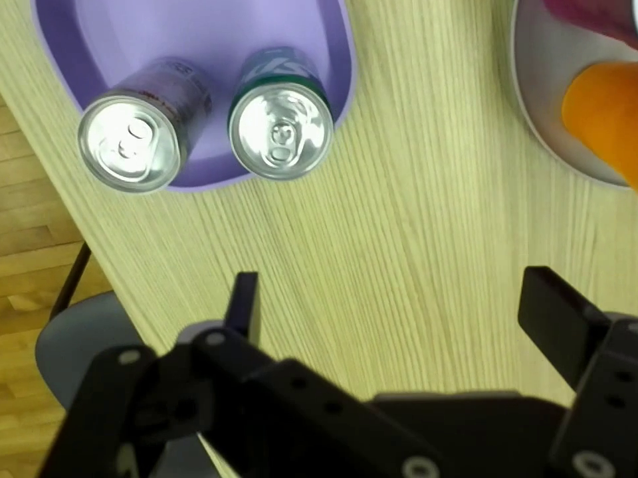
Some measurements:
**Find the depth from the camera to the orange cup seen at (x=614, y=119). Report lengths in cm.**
29.5 centimetres

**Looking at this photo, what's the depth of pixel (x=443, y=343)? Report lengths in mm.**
463 millimetres

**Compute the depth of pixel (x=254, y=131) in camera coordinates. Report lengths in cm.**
24.6 centimetres

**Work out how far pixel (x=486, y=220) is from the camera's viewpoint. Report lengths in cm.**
40.3 centimetres

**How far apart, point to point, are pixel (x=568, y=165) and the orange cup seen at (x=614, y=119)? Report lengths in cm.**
7.0 centimetres

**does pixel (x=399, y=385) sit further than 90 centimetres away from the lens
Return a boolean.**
False

